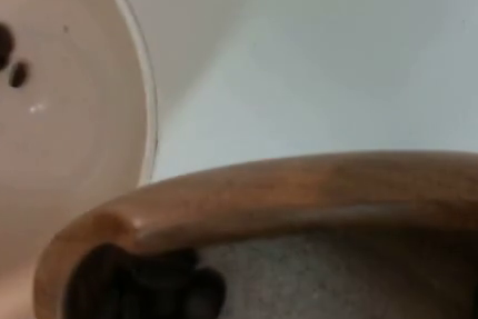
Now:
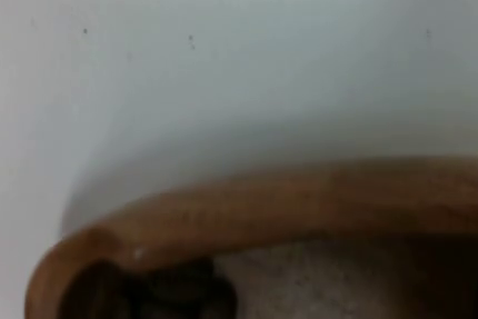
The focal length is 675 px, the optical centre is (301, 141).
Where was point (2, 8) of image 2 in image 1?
[331, 118]
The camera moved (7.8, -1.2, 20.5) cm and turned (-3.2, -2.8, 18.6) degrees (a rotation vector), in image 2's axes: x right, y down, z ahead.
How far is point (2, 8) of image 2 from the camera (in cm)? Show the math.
Match in image 1: (331, 118)
Lens distortion: small
With the camera's turn undone = (331, 118) rotated by (3.2, 2.8, -18.6) degrees = (349, 67)
Parallax in x = 349 - 2 = 347 px
Pixels from centre = 349 - 301 = 48 px
Depth = (focal length × move right - pixels from centre × move ahead) / parallax = (675 × 7.8 - 48 × 20.5) / 347 = (5265 - 984) / 347 = 4281 / 347 = 12.3 cm
